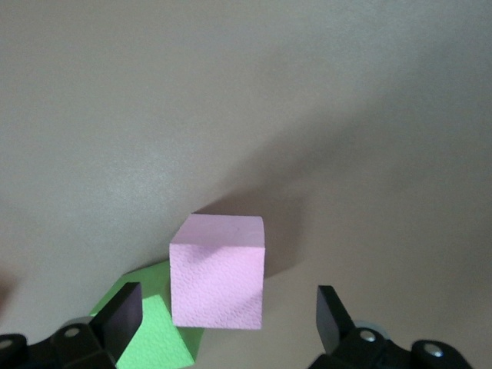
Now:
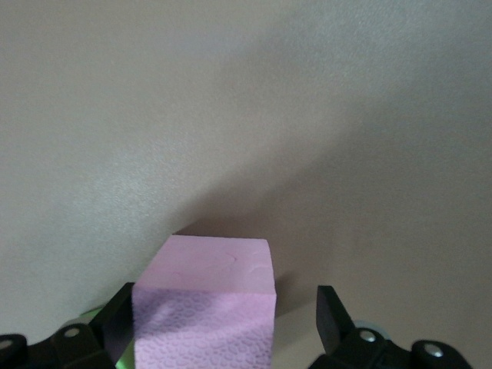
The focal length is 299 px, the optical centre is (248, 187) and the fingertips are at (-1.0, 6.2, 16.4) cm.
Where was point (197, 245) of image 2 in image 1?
[211, 220]
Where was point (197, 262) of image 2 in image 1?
[211, 230]
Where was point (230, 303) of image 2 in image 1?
[233, 255]
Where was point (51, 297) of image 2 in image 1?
[100, 261]
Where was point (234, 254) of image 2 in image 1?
[237, 226]
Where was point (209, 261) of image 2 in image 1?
[219, 230]
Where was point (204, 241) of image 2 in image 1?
[216, 218]
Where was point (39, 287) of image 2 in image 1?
[91, 254]
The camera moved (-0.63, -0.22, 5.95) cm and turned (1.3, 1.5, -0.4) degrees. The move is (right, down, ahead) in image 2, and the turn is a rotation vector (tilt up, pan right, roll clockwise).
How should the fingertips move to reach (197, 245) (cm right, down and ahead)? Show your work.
Same point in image 1: (211, 220)
Lens distortion: small
Corrected for the turn = (211, 220) rotated by (-1.3, -1.5, 0.4) degrees = (203, 227)
Shift in y = 227 - 245 = -18 px
Pixels from centre = 227 - 187 = 40 px
Depth = (focal length * move down - pixels from centre * move ahead) / shift = (299 * (-0.22) - 40 * 5.95) / (-18) = (-65.78 - 238) / (-18) = -303.78 / (-18) = 16.9 cm
Right of the camera = (x - centre x) * depth / focal length = (197 - 248) * 16.9 / 299 = -2.9 cm
Down from the camera = (y - centre y) * depth / focal length = (245 - 187) * 16.9 / 299 = 3.3 cm
From the fingertips = (right, down, depth) - fingertips = (-2.9, 3.3, 16.9) - (-1.0, 6.2, 16.4) = (-1.9, -2.9, 0.5) cm
Between the fingers? no
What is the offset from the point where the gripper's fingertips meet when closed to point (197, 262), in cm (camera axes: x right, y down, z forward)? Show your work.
Same point in image 1: (211, 230)
Lens distortion: small
Corrected for the turn = (211, 230) rotated by (-1.3, -1.5, 0.4) degrees = (203, 237)
Shift in y = 237 - 262 = -25 px
Pixels from centre = 237 - 187 = 50 px
Depth = (focal length * move down - pixels from centre * move ahead) / shift = (299 * (-0.22) - 50 * 5.95) / (-25) = (-65.78 - 297.5) / (-25) = -363.28 / (-25) = 14.5 cm
Right of the camera = (x - centre x) * depth / focal length = (197 - 248) * 14.5 / 299 = -2.5 cm
Down from the camera = (y - centre y) * depth / focal length = (262 - 187) * 14.5 / 299 = 3.6 cm
From the fingertips = (right, down, depth) - fingertips = (-2.5, 3.6, 14.5) - (-1.0, 6.2, 16.4) = (-1.5, -2.6, -1.9) cm
Between the fingers? no
